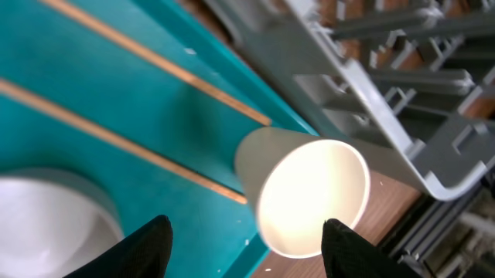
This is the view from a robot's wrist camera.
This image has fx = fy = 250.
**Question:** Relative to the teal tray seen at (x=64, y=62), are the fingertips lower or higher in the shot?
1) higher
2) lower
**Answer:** 2

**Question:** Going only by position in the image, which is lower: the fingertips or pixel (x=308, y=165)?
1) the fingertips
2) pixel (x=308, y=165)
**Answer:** 1

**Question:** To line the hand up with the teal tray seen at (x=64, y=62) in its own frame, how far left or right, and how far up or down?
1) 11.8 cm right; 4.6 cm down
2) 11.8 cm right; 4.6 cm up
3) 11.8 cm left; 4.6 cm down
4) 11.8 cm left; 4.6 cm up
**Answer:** 4

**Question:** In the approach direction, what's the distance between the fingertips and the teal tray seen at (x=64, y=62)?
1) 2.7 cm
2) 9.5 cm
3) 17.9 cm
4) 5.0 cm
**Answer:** 2

